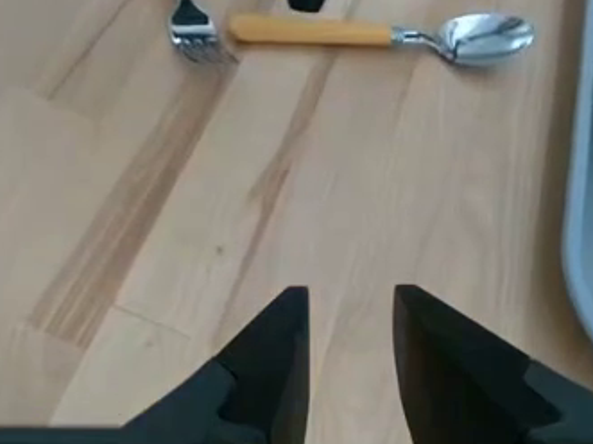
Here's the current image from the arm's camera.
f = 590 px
> Imagine looking back at the camera from the far side of the scene. Would the spoon at (384, 34) be on your right or left compared to the fork at (187, 13)?
left
> In the camera's view, shifting the gripper which way, right or left, would widen the sideways gap to the spoon at (384, 34)?
left
> Which way, right or left, would I slide the gripper in a photo edit to move it toward the fork at (187, 13)?
left
